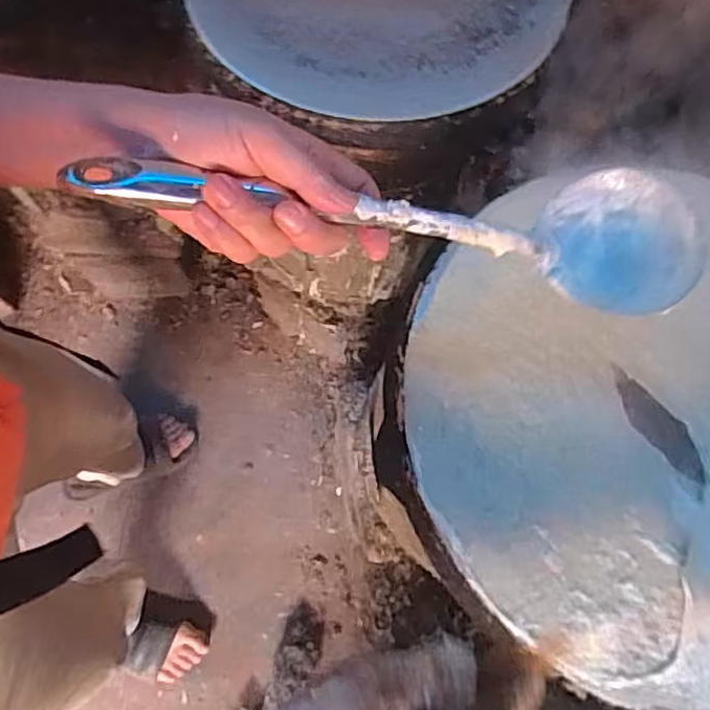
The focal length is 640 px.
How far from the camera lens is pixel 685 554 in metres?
0.47

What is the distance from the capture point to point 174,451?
1.27 metres

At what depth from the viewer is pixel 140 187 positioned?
0.27 meters

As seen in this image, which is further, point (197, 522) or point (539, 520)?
point (197, 522)

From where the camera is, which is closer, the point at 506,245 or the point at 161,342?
the point at 506,245

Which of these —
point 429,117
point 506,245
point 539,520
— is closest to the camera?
point 506,245

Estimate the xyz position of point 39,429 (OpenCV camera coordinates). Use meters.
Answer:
(-0.302, 0.061, 0.626)

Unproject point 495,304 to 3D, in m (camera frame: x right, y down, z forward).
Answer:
(0.104, -0.045, 0.485)

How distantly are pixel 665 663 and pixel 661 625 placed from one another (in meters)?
0.02

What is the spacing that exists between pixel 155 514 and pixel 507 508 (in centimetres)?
94.3

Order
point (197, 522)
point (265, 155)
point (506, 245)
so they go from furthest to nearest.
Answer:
point (197, 522)
point (506, 245)
point (265, 155)

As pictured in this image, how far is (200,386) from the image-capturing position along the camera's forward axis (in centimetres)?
132.2

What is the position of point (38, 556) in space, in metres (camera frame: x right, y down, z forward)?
(-0.219, 0.129, 0.472)

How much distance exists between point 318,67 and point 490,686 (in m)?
0.46

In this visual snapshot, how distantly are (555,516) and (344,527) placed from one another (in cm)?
83.2

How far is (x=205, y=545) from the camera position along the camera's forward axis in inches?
49.83

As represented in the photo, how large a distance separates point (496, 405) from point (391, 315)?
0.81m

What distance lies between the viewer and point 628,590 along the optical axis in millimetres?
462

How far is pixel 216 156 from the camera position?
273 mm

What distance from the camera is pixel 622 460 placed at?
0.47 m

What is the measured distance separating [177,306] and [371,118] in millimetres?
908

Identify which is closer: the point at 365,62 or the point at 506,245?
the point at 506,245

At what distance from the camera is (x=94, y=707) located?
115.7 centimetres
